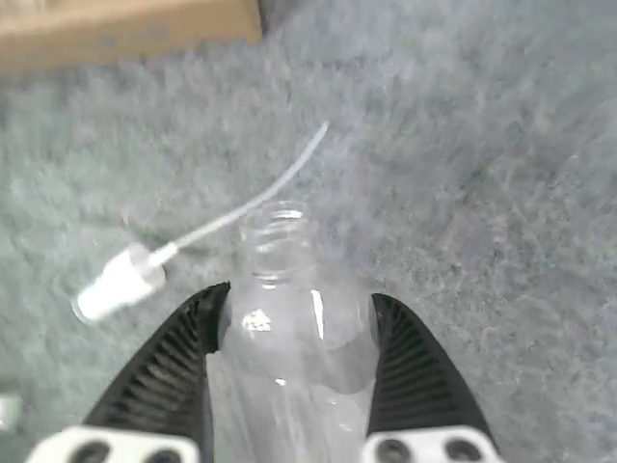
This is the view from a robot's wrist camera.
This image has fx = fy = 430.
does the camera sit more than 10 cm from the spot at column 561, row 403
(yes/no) Yes.
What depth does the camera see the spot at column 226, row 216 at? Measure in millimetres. 221 mm.
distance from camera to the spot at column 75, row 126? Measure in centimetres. 21.8 cm.
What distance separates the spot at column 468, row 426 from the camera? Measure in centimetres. 8.1 cm.
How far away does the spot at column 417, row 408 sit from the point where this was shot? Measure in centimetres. 8.7 cm.
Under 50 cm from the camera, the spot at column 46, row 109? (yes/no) Yes.
